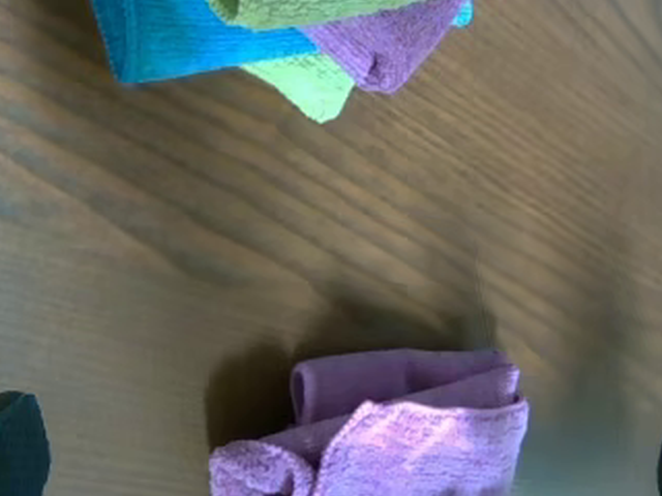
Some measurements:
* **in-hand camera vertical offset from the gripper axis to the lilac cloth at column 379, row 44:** 1.9cm up
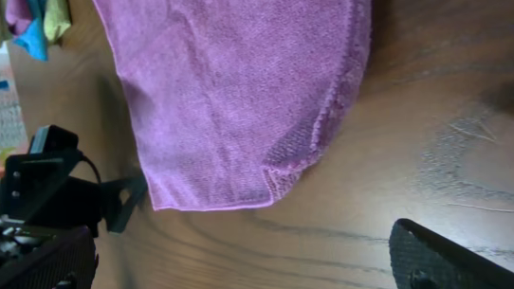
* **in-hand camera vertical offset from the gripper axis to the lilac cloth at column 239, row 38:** 4.3cm up
